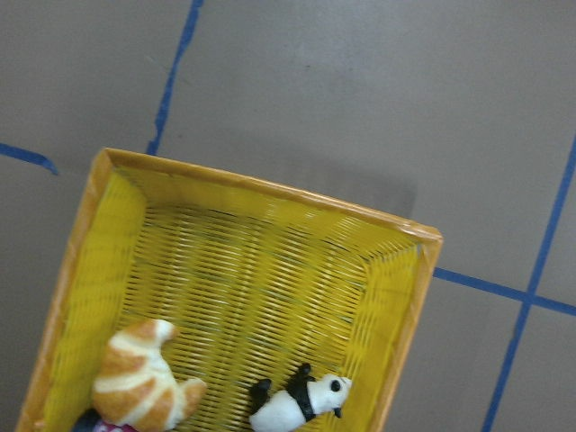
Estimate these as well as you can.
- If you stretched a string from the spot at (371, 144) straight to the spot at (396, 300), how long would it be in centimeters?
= 15.0
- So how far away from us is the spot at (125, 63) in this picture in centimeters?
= 38.4
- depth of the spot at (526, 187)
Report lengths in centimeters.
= 42.2
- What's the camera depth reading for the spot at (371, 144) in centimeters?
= 40.6
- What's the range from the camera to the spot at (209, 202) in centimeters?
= 37.1
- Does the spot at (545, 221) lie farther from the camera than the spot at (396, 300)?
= Yep.
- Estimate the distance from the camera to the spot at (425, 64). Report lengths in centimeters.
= 40.7
